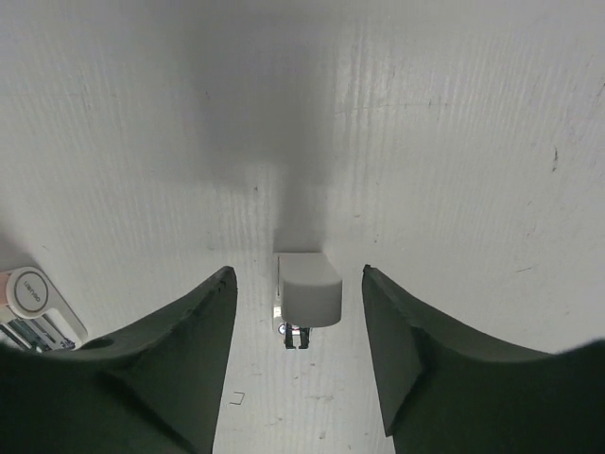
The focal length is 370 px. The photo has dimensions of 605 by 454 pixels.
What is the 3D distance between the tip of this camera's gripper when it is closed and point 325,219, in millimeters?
47

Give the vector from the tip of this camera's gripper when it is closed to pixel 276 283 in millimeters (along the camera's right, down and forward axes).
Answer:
(-14, 13, 58)

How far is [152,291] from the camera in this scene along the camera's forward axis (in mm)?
203

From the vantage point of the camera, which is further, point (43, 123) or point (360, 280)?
point (360, 280)

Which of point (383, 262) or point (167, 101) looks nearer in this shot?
point (167, 101)

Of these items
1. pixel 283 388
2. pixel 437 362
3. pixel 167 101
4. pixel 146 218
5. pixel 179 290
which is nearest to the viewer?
pixel 437 362

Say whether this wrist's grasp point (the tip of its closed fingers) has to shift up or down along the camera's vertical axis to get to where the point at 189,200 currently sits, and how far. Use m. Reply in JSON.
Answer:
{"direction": "up", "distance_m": 0.031}

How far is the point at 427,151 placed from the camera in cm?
17.5

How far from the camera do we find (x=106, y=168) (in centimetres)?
16.6

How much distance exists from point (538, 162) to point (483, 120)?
4.0 cm

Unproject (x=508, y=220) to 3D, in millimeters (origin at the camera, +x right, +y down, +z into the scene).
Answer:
(111, -5, 199)

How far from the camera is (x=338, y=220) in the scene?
0.190 m

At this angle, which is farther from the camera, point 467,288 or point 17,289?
point 467,288

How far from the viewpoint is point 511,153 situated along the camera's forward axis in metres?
0.179

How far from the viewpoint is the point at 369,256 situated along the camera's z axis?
0.203 m

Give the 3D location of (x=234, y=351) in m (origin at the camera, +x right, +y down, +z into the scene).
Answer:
(-0.044, 0.077, 0.233)

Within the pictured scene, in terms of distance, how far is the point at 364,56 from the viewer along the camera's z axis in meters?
0.151

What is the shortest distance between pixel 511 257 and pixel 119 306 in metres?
0.227

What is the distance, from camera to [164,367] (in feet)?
0.233

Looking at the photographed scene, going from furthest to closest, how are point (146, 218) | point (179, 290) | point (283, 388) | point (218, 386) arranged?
1. point (283, 388)
2. point (179, 290)
3. point (146, 218)
4. point (218, 386)

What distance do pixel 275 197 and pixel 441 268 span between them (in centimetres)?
10.6

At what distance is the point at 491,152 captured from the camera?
0.583 ft

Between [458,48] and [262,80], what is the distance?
0.273 feet

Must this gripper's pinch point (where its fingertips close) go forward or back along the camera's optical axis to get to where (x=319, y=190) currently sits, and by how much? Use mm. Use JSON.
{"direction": "forward", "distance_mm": 31}

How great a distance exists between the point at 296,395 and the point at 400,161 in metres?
0.181

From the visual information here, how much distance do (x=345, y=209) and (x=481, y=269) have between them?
9.4cm

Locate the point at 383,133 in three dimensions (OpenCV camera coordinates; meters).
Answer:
(0.036, -0.044, 0.168)
